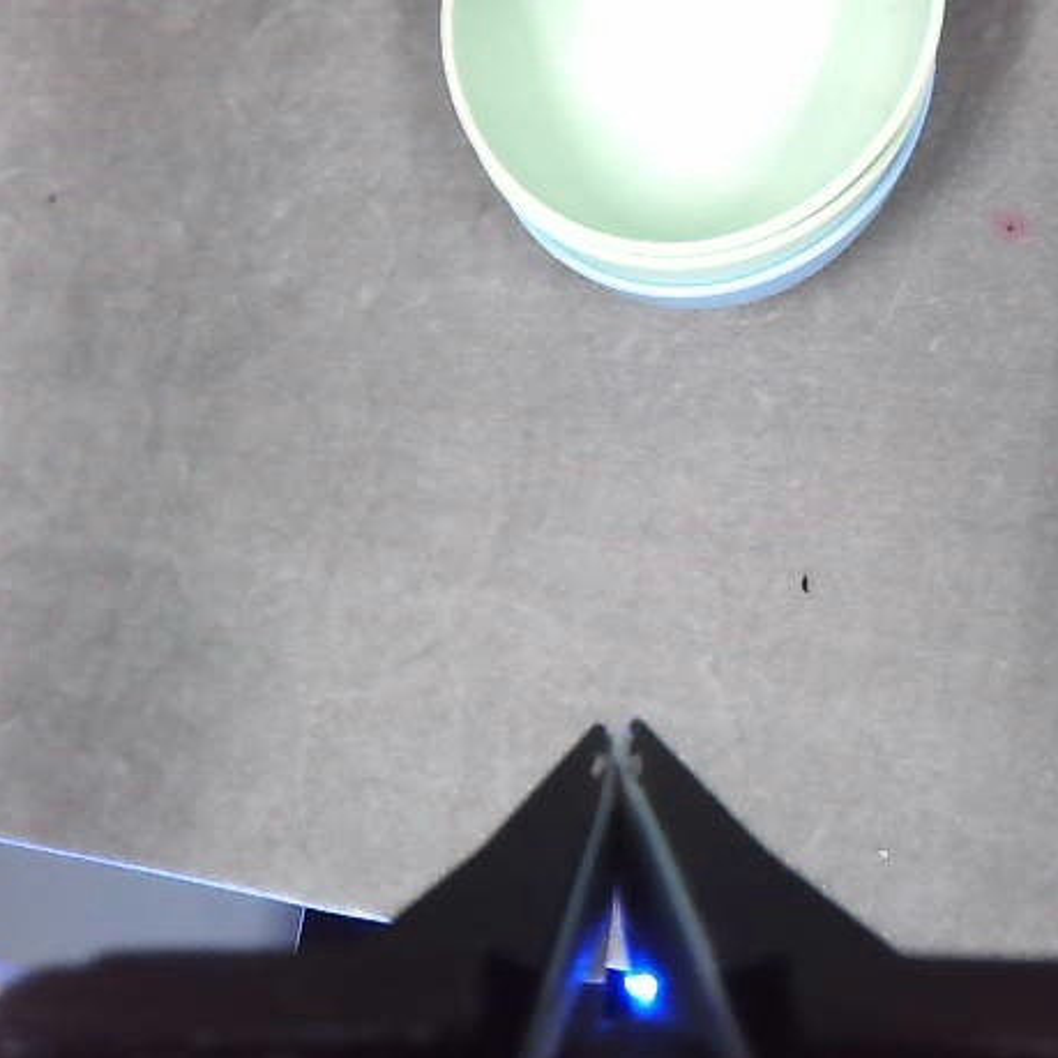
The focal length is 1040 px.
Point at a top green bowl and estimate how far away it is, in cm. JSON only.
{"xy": [671, 127], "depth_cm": 37.0}
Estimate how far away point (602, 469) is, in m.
0.361
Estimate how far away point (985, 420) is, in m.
0.332
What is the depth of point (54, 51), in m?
0.445
